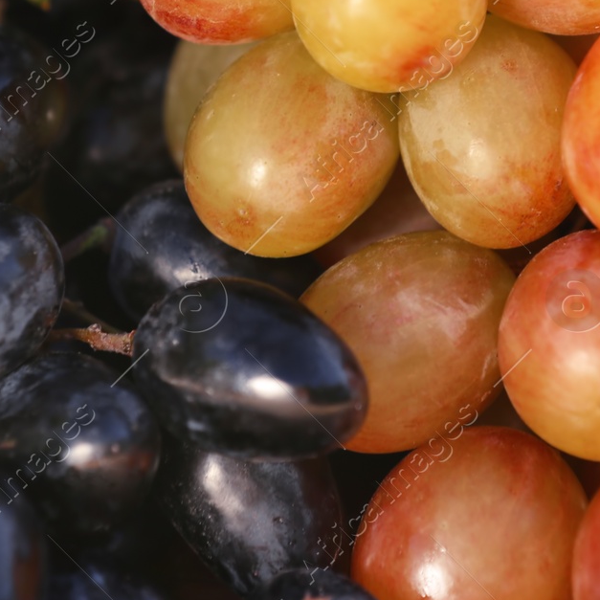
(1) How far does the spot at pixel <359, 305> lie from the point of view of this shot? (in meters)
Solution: 0.135
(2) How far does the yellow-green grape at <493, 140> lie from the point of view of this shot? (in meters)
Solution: 0.129
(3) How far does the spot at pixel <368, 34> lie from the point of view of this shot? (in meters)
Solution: 0.123
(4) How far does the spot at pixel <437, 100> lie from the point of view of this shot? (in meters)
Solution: 0.132
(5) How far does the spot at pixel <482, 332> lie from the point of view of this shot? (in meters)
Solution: 0.135
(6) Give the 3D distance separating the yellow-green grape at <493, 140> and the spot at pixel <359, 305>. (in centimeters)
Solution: 2.0
